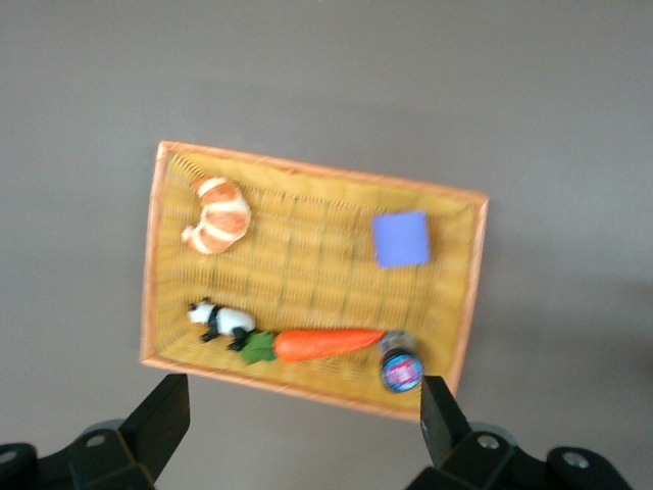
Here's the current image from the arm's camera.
- What lateral offset separates the basket at pixel [302, 271] from the gripper's fingertips (cm)? Just the number. Positive means right.
= -2.7
- Find the gripper displacement, left-right and up-down in the camera view, that aligns it with the croissant at pixel [225, 216]. (Unit: cm) Just the number. Count right and down as positive.
= [-11.7, -7.4]
- How much do the fingers need to go left or right to get in line with the small panda at pixel [225, 321] (cm)? Just the number. Count right as positive.
= -12.6
- Determine if the end effector, advanced 20 centimetres along its pointing direction, would still be short of the croissant at pixel [225, 216].
= yes
